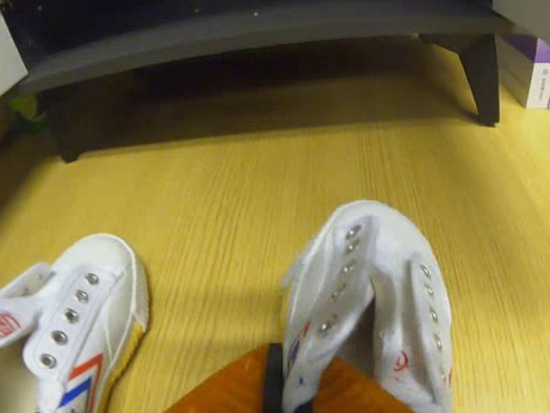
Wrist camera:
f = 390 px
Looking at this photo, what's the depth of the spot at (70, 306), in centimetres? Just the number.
19.8

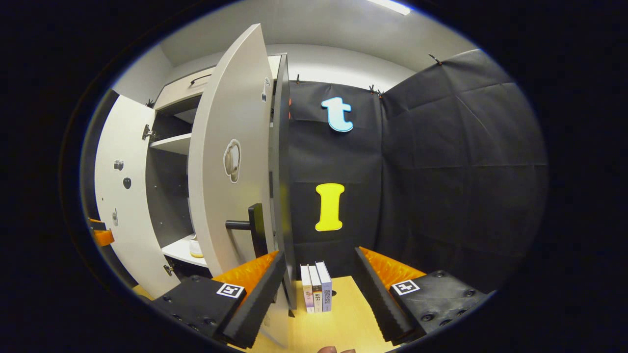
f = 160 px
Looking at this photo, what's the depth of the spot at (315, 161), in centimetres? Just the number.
93.1

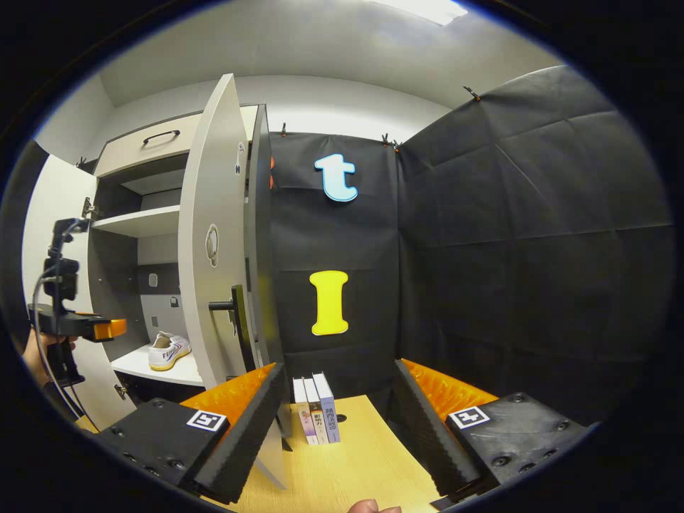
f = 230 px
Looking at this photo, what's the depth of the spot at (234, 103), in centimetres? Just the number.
26.1

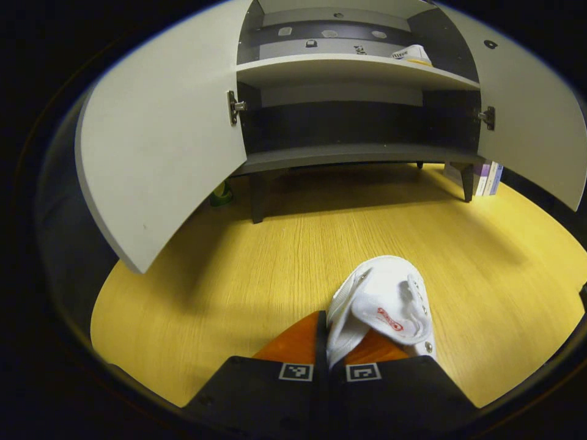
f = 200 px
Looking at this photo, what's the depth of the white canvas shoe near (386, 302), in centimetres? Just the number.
12.5

